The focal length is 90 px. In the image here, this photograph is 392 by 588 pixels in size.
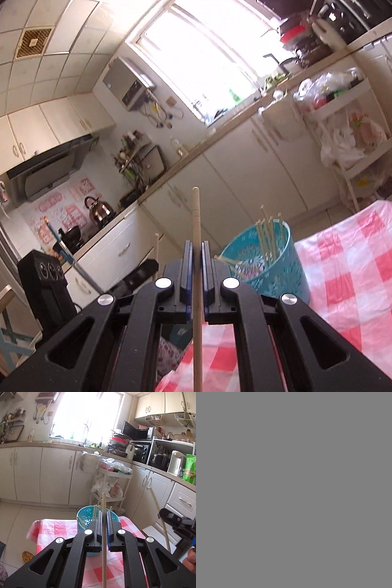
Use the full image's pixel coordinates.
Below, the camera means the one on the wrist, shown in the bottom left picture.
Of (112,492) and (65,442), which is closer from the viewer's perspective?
(112,492)

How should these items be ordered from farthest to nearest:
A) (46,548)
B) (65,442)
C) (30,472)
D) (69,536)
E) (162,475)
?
(65,442)
(30,472)
(162,475)
(69,536)
(46,548)

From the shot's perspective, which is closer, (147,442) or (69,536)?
(69,536)

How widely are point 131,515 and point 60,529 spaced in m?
0.976

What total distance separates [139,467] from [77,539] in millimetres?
1149

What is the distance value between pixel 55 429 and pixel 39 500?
3.670 ft

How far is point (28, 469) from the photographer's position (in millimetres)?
791

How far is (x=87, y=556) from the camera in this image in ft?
0.897

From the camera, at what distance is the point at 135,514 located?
1.060 m

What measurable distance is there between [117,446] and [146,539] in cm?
139.6

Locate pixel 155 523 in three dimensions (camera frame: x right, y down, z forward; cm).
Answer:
(57.5, 34.6, 76.8)

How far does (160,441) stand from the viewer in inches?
35.04

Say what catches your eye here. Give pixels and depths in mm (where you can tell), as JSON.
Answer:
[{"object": "red-and-white checked cloth", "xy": [50, 527], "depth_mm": 347}, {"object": "teal perforated basket", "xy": [82, 517]}, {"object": "wooden chopstick", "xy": [104, 543]}]

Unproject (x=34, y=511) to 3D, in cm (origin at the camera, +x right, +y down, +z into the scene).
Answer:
(-77.2, 26.4, 91.9)

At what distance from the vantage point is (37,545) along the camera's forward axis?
0.799 ft

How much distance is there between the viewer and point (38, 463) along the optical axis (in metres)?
0.814

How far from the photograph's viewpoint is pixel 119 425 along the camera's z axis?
1368mm

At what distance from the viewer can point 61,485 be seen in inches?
39.60
